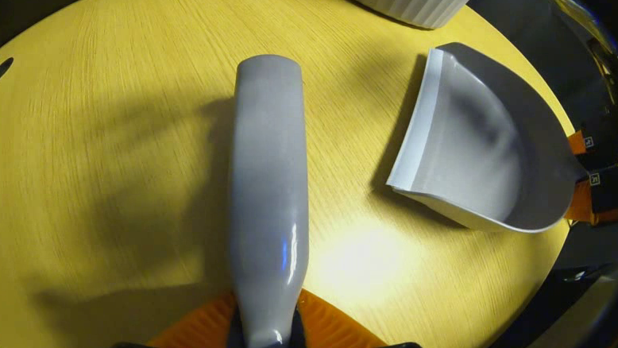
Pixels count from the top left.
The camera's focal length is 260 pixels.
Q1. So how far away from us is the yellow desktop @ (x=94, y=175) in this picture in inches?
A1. 4.4 in

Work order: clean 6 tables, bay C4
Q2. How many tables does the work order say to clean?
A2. 6 tables

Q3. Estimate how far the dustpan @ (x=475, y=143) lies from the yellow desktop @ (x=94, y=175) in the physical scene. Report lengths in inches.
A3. 11.4 in

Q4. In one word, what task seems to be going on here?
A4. Sweeping

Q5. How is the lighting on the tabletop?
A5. The tabletop is warmly lit, with a bright glare spot and soft shadows.

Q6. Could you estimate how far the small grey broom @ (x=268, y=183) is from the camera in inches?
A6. 3.6 in

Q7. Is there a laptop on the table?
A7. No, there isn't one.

